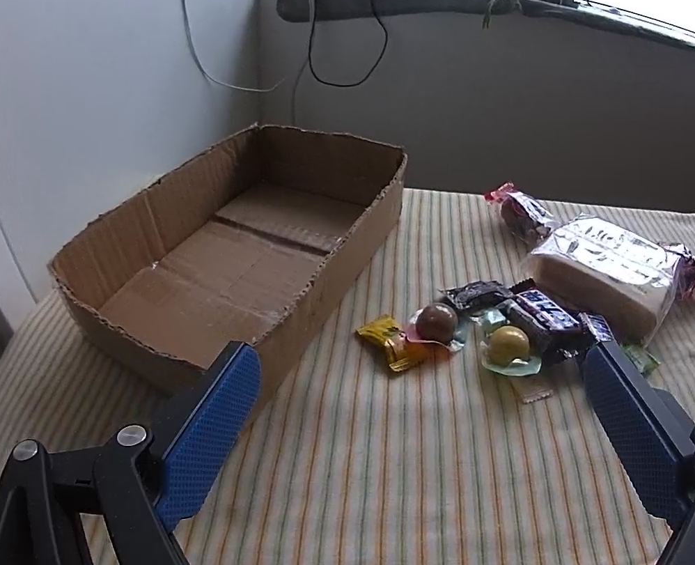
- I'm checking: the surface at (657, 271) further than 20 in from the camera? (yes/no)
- no
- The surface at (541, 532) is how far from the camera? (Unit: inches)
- Somewhere near 6.8 in.
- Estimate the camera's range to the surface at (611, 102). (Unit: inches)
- It's 25.9 in away.
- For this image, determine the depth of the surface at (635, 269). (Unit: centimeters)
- That's 26.4 cm.
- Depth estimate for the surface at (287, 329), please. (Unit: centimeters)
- About 21.9 cm from the camera.
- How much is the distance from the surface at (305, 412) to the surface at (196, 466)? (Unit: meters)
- Estimated: 0.160 m.
